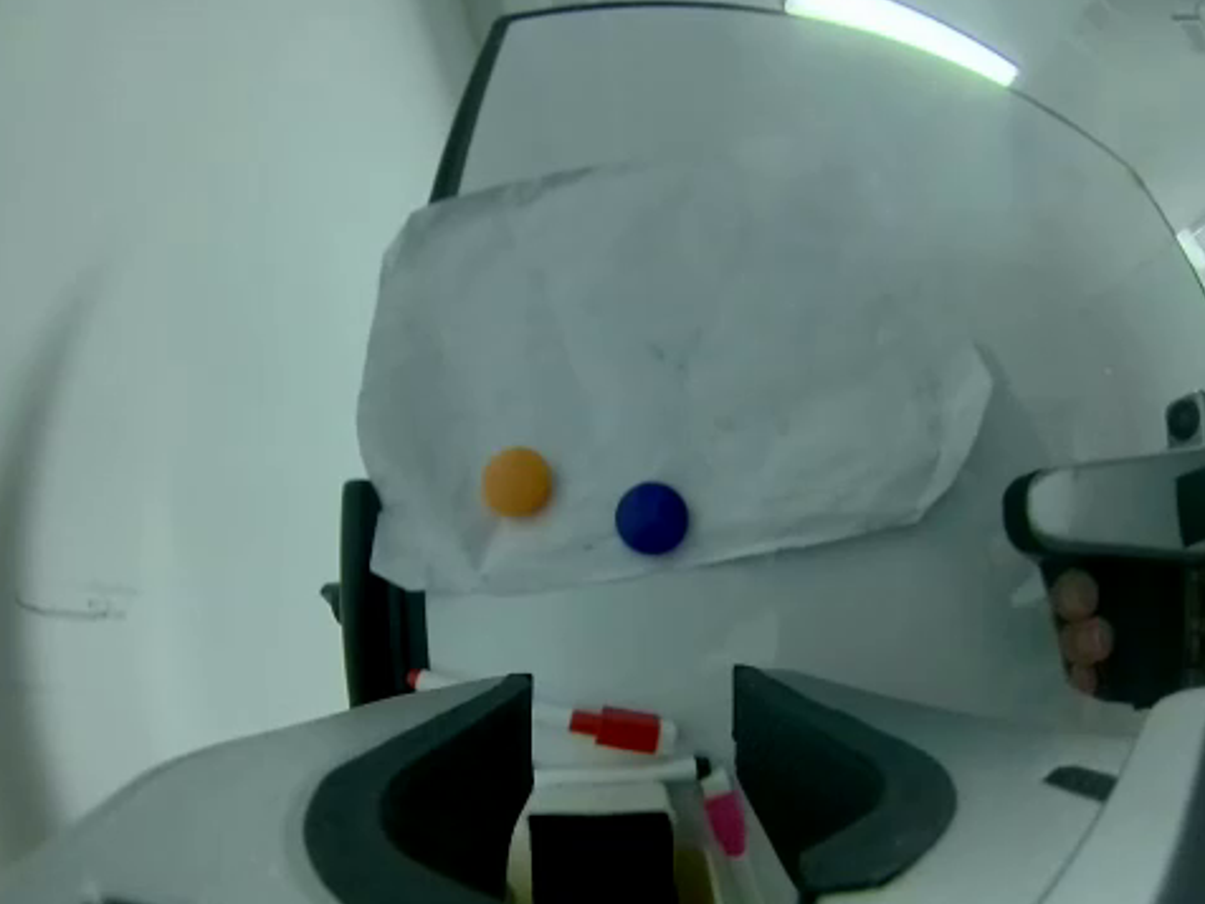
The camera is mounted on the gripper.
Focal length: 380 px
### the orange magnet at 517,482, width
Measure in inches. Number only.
1.2

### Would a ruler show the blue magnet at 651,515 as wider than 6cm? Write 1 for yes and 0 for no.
0

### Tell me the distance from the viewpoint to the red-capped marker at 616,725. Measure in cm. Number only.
13.6

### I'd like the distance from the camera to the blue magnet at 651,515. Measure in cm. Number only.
15.0

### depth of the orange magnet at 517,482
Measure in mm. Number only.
158

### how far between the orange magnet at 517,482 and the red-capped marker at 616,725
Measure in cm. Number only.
10.6

